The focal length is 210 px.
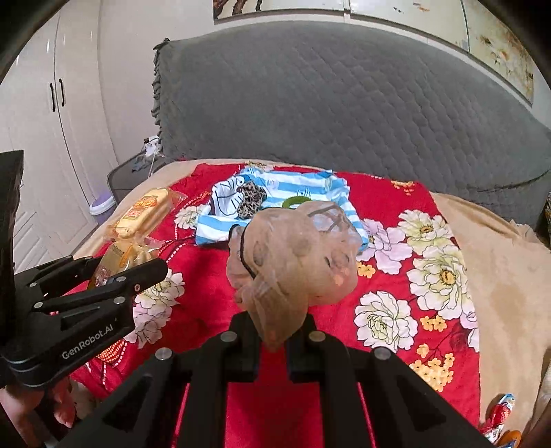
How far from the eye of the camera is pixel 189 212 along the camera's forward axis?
1.635 feet

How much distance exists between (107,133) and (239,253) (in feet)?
6.033

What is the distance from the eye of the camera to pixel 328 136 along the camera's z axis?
665 mm

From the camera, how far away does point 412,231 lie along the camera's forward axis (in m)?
0.409

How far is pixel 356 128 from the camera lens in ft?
2.029

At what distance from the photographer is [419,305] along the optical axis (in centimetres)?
28.0

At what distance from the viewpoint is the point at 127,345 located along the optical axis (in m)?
0.258

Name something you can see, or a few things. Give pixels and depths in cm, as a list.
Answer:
- sheer beige scrunchie (293,259): 8.3 cm
- leopard scrunchie (250,200): 49.2 cm

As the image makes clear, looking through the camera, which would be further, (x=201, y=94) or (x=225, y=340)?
(x=201, y=94)

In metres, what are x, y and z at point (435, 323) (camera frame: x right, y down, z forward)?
(0.259, 0.133, 0.247)

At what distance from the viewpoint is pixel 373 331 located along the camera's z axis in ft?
0.866

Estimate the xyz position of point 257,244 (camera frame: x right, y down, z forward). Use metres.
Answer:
(-0.007, 0.002, 0.088)

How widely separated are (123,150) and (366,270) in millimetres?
1766

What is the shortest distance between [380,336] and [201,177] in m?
0.655

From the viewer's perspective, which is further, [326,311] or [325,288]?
[326,311]

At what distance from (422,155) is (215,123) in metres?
0.800

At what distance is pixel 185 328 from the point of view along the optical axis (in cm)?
29.1

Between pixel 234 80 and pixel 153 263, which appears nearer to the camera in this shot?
pixel 153 263
